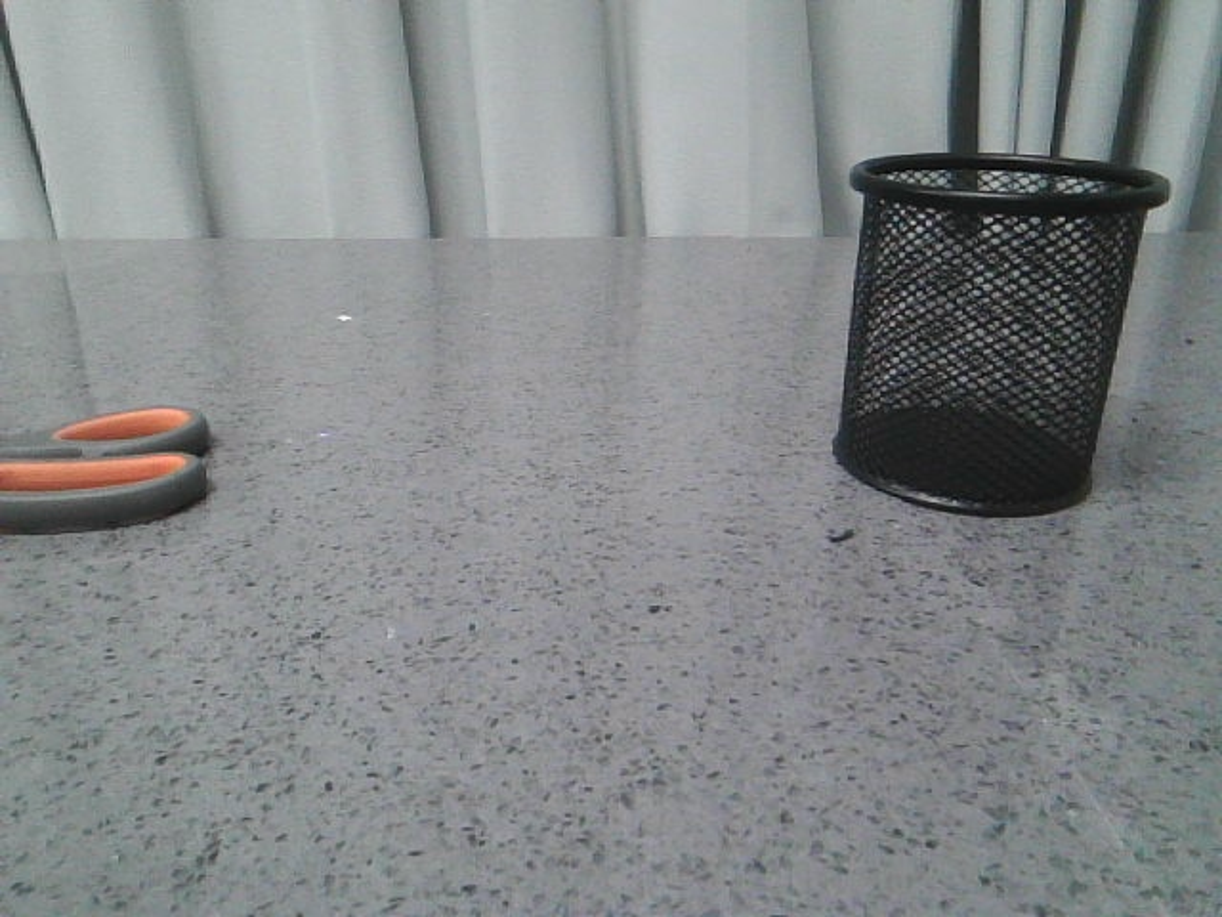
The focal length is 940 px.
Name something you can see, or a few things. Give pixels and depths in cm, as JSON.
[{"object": "orange and grey scissors", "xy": [123, 467], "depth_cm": 30.4}, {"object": "black mesh pen bucket", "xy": [990, 291], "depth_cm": 26.3}, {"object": "grey curtain backdrop", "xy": [121, 119], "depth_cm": 63.8}, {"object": "black metal stand frame", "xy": [965, 113], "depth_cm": 76.5}]
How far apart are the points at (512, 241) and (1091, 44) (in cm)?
42.5
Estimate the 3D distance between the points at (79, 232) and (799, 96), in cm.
51.4
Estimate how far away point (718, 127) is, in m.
0.645
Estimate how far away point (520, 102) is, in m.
0.636
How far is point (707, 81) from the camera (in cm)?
63.5
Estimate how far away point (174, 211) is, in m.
0.665
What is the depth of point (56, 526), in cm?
27.7
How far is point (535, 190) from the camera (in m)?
0.661
